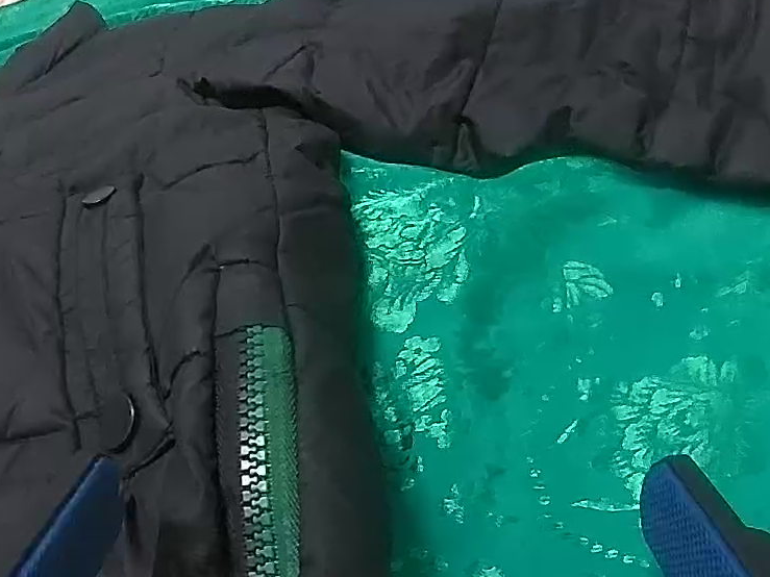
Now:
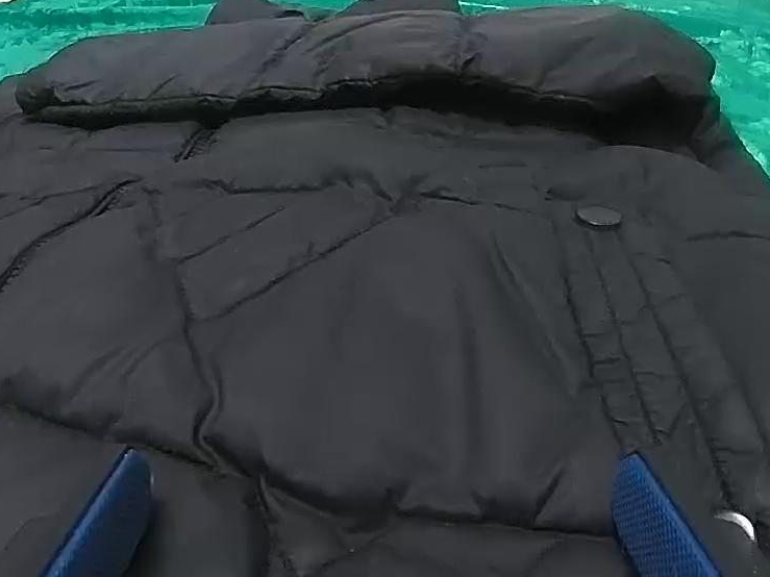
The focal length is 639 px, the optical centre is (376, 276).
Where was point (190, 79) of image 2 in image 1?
out of view
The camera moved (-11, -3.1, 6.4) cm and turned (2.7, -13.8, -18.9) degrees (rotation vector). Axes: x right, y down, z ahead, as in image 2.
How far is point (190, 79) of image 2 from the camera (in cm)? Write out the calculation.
In image 1: out of view, so can't triangulate
Estimated depth: about 31.9 cm
